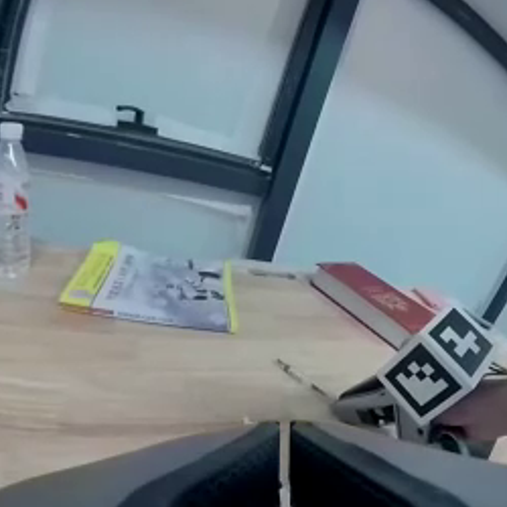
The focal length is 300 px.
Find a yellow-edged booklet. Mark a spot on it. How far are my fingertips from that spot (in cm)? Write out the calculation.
Where the fingertips would meet: pixel (302, 412), depth ≈ 11.0 cm
Yellow-edged booklet: pixel (124, 282), depth ≈ 46.1 cm
Ahead = object depth - fingertip depth = 46.1 - 11.0 = 35.1 cm
Right of the fingertips ≈ -26.0 cm
Down from the fingertips ≈ -3.5 cm
Straight-line distance = sqrt(ahead^2 + right^2 + down^2) = sqrt(35.1^2 + (-26.0)^2 + (-3.5)^2) = 43.8 cm
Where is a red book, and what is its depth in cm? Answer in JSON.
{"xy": [372, 301], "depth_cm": 61.7}
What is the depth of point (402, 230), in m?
1.310
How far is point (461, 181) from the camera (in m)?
1.300
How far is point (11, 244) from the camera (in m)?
0.368
